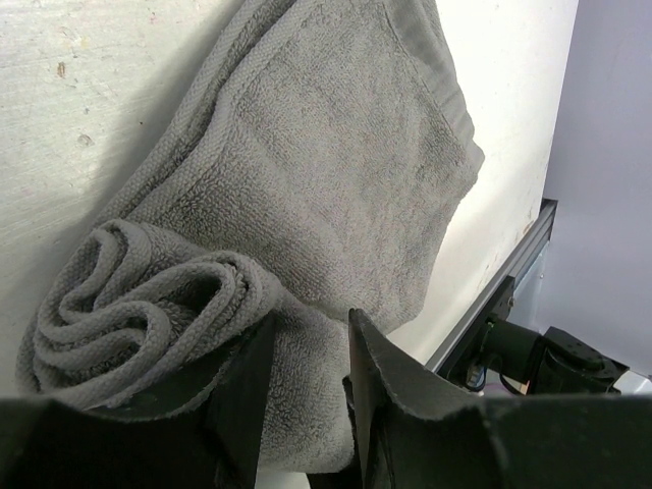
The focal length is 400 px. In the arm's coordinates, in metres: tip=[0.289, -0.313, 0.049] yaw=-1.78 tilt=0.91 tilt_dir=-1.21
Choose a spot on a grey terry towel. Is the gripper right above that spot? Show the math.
Grey terry towel: at (316, 155)
Going straight down, the gripper lands at: (309, 312)
Gap right in the picture ≈ 0.029 m
Gap up in the picture ≈ 0.052 m
Picture right, in the arm's axes = (cos(yaw), sin(yaw)) = (cos(-1.78), sin(-1.78)) = (-0.208, -0.978)
Picture up, in the arm's axes = (-sin(yaw), cos(yaw)) = (0.978, -0.208)
Move = gap right · picture right + gap up · picture up = 0.029 · (-0.208, -0.978) + 0.052 · (0.978, -0.208) = (0.045, -0.039) m
Target = tip + move = (0.289, -0.313) + (0.045, -0.039) = (0.334, -0.352) m
Length of the move = √(0.045² + (-0.039)²) = 0.060 m
Lined up (within 0.02 m)? 0.060 ≥ 0.02, so no
